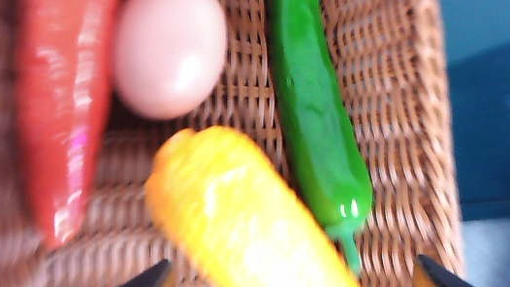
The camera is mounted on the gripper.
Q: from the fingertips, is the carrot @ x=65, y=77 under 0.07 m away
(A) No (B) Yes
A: (A) No
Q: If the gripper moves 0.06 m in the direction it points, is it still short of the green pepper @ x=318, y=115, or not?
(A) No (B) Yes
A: (B) Yes
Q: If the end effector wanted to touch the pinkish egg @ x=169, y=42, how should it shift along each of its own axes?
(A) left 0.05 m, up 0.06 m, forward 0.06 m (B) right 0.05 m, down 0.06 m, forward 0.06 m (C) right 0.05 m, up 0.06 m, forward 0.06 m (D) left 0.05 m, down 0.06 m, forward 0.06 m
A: (A) left 0.05 m, up 0.06 m, forward 0.06 m
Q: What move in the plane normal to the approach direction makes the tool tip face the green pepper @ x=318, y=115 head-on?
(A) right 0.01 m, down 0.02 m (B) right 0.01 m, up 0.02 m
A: (B) right 0.01 m, up 0.02 m
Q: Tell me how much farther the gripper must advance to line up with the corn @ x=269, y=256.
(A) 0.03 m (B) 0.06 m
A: (A) 0.03 m
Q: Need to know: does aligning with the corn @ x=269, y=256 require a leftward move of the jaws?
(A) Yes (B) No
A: (A) Yes
